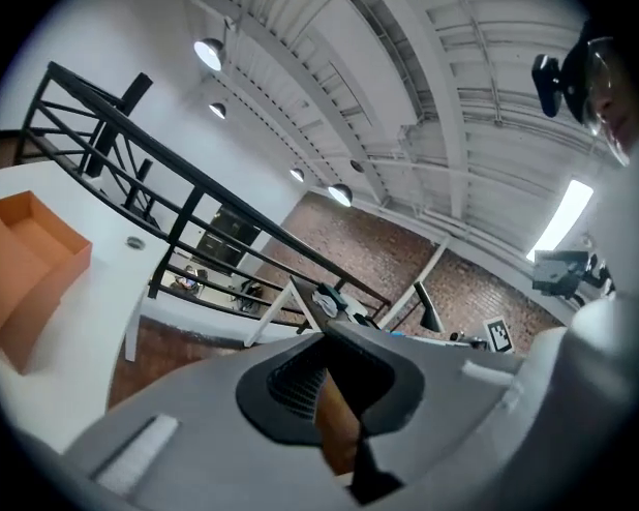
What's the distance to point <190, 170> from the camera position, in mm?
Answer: 565 mm
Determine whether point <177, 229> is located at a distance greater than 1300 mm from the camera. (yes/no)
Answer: no
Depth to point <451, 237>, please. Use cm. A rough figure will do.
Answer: 235 cm
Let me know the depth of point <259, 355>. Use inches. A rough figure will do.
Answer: 3 in
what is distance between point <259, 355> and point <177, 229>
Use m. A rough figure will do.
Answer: 0.94 m
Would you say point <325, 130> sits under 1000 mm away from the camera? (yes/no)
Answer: no
